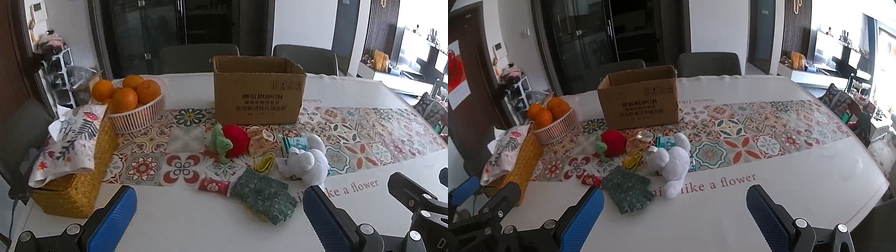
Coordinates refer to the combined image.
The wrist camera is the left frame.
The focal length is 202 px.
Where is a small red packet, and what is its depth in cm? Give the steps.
Position in the image: (214, 186)
Edges: (200, 183), (229, 188)
Size in pixels = √((229 - 200)² + (188 - 183)²) = 29 px
Real size ≈ 5.7 cm
Depth = focal length × real size / size in pixels = 202 × 5.7 / 29 = 39.7 cm
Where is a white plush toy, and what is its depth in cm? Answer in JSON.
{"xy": [307, 164], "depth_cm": 35.4}
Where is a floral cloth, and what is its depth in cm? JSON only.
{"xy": [73, 166], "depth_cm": 26.0}
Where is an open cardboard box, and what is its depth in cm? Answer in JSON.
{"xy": [257, 90], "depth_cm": 48.2}
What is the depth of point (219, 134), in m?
0.43
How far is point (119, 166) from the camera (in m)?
0.43
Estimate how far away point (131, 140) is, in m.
0.51
